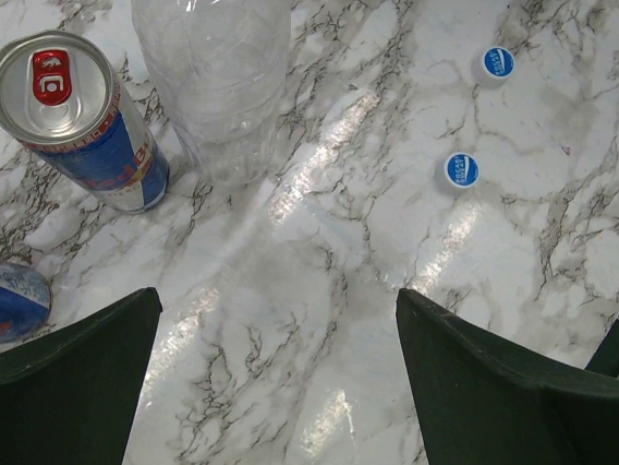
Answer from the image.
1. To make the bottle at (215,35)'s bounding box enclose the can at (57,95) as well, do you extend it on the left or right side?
left
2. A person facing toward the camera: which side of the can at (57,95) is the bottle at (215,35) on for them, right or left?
left
